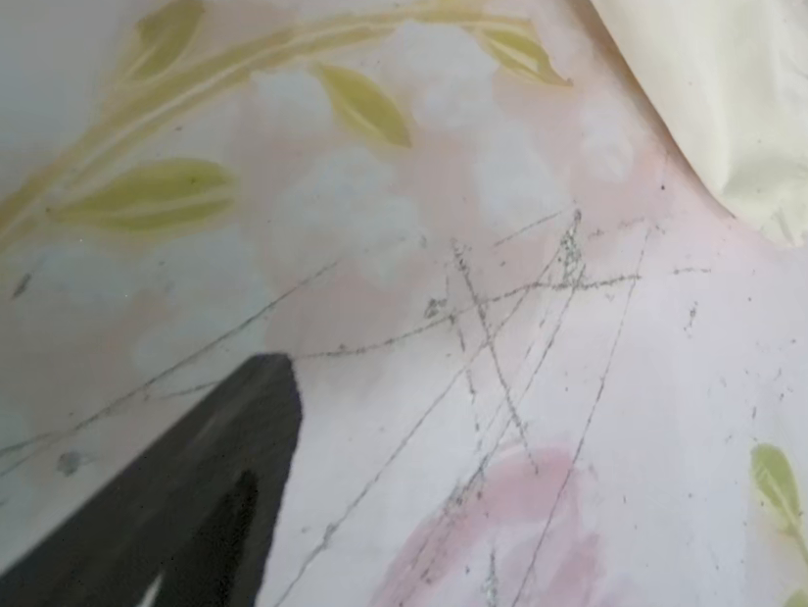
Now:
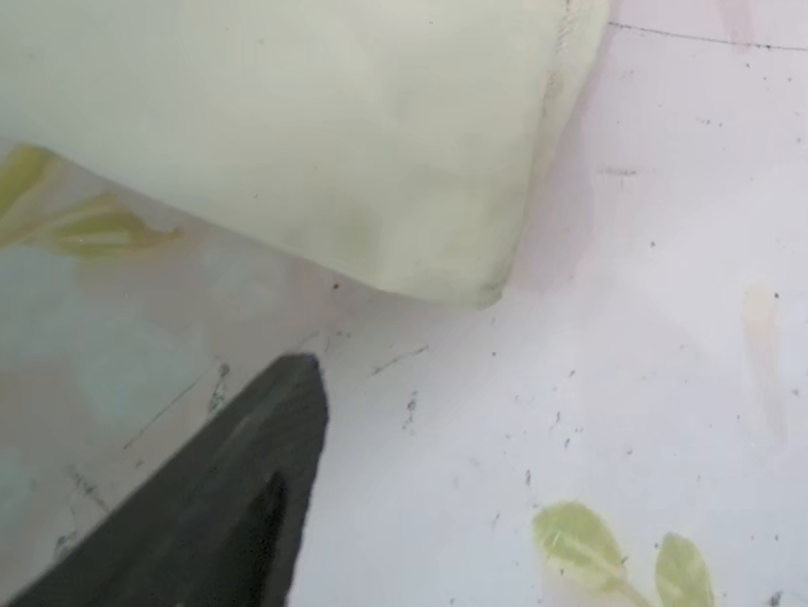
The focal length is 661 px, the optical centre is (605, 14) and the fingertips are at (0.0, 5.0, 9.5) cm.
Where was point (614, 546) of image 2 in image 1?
[796, 499]
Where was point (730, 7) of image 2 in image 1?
out of view
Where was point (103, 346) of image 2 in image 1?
[499, 147]
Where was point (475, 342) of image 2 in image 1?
[740, 282]
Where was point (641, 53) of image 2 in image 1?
out of view
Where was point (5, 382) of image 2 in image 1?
[423, 139]
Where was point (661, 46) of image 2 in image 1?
out of view
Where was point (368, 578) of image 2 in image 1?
[639, 446]
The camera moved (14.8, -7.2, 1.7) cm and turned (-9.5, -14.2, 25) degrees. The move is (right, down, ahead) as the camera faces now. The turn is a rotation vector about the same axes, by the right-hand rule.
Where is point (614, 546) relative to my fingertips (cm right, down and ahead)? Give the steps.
Match in image 1: (796, 499)
Lens distortion: small
Without the rotation = (796, 499) rotated by (9.5, 14.2, -25) degrees = (1141, 242)
Shift in x = 1141 - 614 = 527 px
Pixels from centre = 1141 - 605 = 536 px
Depth = (focal length * move right - pixels from centre * move ahead) / shift = (661 * 14.8 - 536 * 1.7) / 527 = (9782.8 - 911.2) / 527 = 8871.6 / 527 = 16.8 cm
Right of the camera ≈ 0.2 cm
Down from the camera ≈ 12.7 cm
From the fingertips = (right, down, depth) - fingertips = (0.2, 12.7, 16.8) - (0.0, 5.0, 9.5) = (0.2, 7.7, 7.3) cm
Between the fingers? no
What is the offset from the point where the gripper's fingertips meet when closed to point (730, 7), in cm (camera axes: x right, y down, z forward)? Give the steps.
Match in image 1: out of view, so can't triangulate
Estimated depth ≈ 21.6 cm
Right of the camera = (x - centre x) * depth / focal length = (730 - 605) * 21.6 / 661 = 4.1 cm
Down from the camera = (y - centre y) * depth / focal length = (7 - 14) * 21.6 / 661 = -0.2 cm
From the fingertips = (right, down, depth) - fingertips = (4.1, -0.2, 21.6) - (0.0, 5.0, 9.5) = (4.1, -5.2, 12.1) cm
Between the fingers? no
